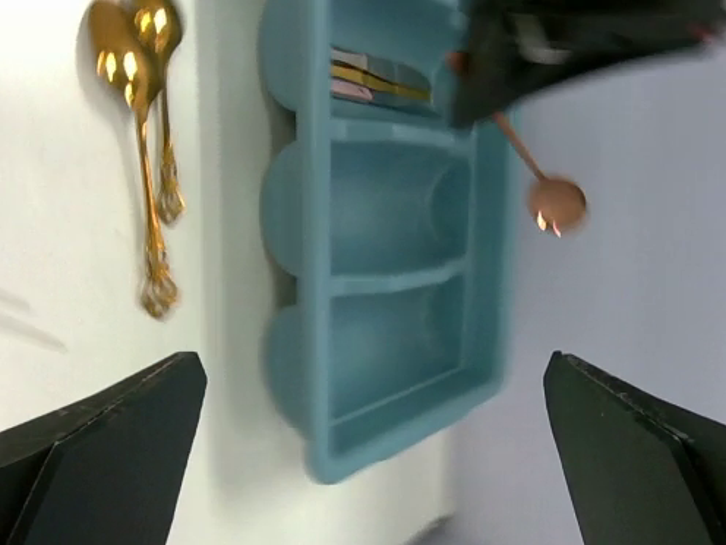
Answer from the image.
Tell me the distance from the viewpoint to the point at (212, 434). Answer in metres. Approx. 0.437 metres.
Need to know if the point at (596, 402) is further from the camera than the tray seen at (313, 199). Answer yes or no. No.
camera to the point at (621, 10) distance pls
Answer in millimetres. Approx. 209 millimetres.
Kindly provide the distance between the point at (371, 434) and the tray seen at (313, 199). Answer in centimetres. Approx. 19.8 centimetres.
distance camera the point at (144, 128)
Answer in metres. Approx. 0.366 metres.
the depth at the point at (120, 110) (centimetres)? Approx. 36.0 centimetres.
